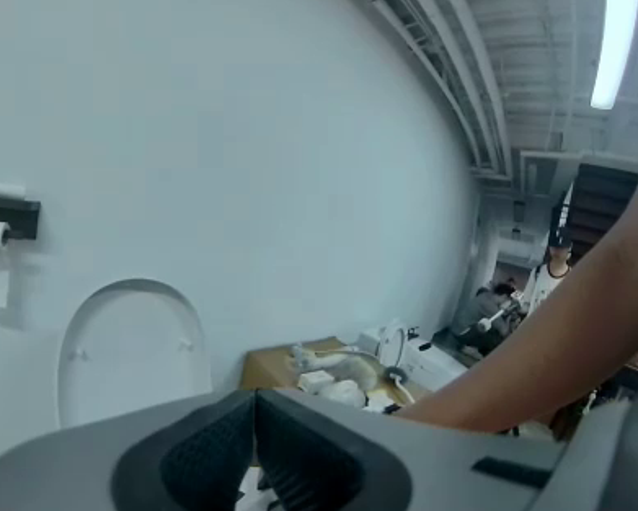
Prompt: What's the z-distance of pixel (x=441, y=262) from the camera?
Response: Roughly 2.482 m

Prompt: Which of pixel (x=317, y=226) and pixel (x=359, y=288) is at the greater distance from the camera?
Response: Pixel (x=359, y=288)

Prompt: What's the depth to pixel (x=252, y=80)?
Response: Roughly 0.710 m

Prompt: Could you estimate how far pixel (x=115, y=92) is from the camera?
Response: Roughly 0.422 m

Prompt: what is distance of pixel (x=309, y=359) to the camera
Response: Roughly 0.873 m

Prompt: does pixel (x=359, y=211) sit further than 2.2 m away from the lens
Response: Nope

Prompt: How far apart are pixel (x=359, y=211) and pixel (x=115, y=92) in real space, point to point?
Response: Roughly 1.100 m

